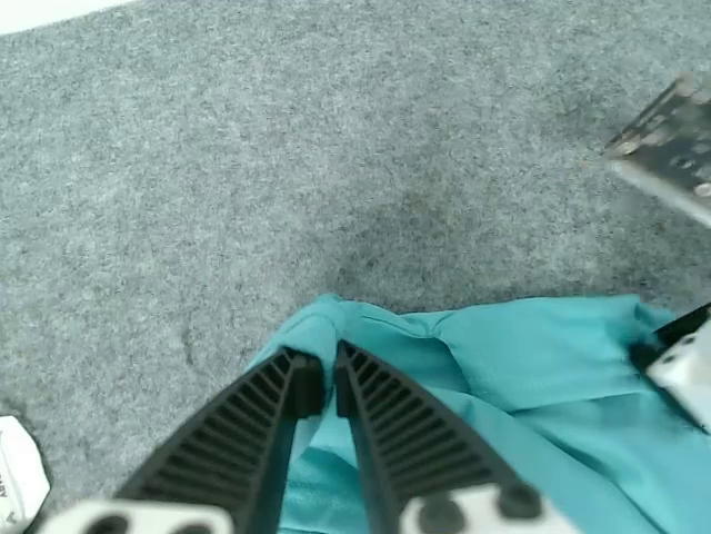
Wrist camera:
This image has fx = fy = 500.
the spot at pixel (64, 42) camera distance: 29.8 cm
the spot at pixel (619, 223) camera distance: 26.9 cm
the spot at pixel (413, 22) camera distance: 29.7 cm
